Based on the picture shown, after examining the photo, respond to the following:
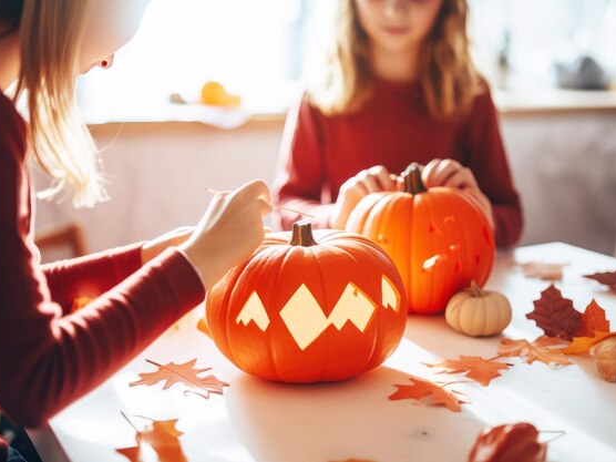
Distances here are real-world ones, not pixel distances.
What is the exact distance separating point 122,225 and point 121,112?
1.20 feet

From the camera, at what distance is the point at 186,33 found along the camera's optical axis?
8.07 feet

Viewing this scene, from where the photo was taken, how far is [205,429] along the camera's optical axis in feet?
2.27

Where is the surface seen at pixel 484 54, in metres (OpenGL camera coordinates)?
(0.79, 0.79, -3.06)

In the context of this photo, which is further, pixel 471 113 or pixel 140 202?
pixel 140 202

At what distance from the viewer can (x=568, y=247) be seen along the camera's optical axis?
1385mm

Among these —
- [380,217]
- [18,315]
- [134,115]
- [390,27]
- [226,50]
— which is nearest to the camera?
[18,315]

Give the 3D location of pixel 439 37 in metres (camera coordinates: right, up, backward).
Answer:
(0.31, 0.46, -1.63)

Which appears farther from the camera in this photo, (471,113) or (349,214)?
(471,113)

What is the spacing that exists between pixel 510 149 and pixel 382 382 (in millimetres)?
2161

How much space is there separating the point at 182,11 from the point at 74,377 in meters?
2.05

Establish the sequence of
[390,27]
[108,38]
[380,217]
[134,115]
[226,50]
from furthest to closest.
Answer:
[226,50]
[134,115]
[390,27]
[380,217]
[108,38]

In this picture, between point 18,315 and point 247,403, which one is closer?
point 18,315

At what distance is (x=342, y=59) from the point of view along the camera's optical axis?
1649 mm

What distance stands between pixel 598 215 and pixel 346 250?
8.26ft

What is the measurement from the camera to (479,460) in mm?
585

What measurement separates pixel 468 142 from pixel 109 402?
1.21m

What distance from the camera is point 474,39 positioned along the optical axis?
6.00 feet

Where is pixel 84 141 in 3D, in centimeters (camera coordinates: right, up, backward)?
(-28, 11, -86)

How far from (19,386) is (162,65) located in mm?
1999

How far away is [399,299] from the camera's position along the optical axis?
0.84m

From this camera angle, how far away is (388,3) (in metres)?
1.47

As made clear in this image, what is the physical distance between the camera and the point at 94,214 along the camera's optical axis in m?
2.12
